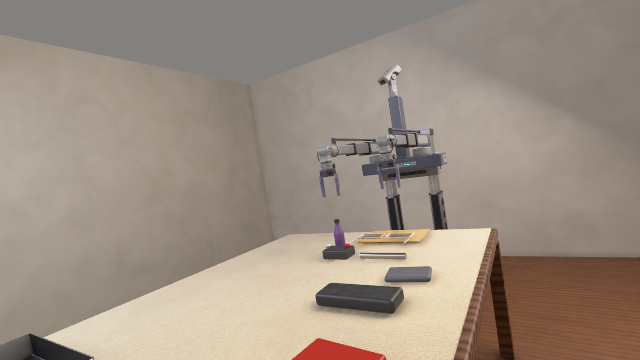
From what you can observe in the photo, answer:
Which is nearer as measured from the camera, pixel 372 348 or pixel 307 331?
pixel 372 348

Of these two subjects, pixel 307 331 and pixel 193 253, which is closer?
pixel 307 331

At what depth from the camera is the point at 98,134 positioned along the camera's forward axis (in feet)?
10.323

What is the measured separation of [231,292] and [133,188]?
8.176ft

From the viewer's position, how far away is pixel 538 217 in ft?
10.671

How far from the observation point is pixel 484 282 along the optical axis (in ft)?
3.872

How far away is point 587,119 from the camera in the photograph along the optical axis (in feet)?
9.752

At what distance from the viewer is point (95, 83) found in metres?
3.176

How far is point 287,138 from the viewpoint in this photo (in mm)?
4774

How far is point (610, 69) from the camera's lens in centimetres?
285.4

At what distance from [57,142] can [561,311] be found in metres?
4.230

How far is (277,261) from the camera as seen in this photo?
187.5 cm

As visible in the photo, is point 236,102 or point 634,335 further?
point 236,102

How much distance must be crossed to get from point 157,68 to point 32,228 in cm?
208.3

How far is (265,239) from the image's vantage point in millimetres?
4960

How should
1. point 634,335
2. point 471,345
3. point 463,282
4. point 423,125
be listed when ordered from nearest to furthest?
point 471,345 < point 463,282 < point 634,335 < point 423,125

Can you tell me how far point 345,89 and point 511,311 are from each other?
3.030 m

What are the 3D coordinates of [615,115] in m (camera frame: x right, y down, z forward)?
(2.635, -0.575, 2.870)

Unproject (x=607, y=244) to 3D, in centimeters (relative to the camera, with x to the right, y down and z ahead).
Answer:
(267.5, 60.0, 299.5)

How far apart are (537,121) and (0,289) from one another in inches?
190.60

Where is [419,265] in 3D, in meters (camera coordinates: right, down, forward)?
(0.444, 0.382, 1.437)

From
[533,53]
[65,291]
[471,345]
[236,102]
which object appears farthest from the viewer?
[236,102]

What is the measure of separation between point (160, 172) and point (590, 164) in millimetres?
4371
